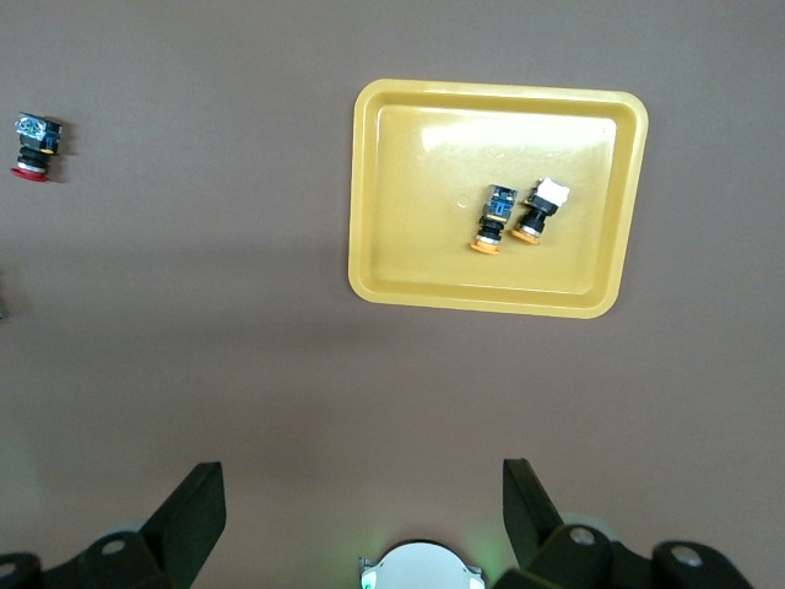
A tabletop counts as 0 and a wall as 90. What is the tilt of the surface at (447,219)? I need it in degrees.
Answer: 0
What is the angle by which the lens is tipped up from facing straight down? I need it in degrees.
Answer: 15
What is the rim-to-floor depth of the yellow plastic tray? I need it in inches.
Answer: 1
